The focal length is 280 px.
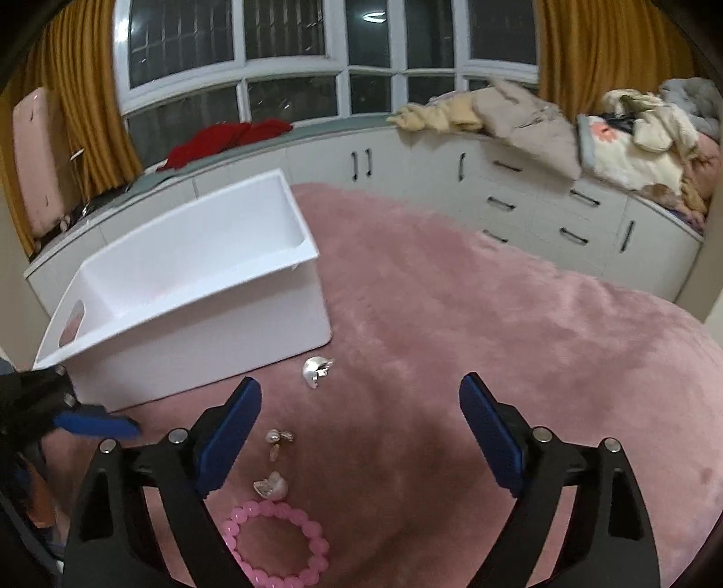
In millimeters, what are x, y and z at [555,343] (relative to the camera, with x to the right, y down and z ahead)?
(156, 34, 182)

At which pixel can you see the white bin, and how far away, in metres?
(194, 289), 0.141 metres

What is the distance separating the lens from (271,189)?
0.272m

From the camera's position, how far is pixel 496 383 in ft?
0.564

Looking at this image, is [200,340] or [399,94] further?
[399,94]

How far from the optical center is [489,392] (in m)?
0.092

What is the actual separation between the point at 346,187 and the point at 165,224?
101.3cm

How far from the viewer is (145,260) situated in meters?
0.256

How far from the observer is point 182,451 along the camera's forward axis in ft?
0.198

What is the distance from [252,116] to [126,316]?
1589 mm

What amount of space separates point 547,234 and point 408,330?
1099 mm

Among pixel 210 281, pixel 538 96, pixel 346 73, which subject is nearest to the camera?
pixel 210 281

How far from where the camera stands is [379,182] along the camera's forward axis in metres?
1.265

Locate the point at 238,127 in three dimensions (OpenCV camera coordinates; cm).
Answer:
(-51.3, -71.9, 90.9)

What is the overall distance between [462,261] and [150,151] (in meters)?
1.523

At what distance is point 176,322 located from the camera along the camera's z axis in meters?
0.152

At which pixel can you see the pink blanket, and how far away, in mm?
[474, 325], 209 mm

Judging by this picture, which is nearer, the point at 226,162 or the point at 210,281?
the point at 210,281

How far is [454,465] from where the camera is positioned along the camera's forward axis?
0.461 ft
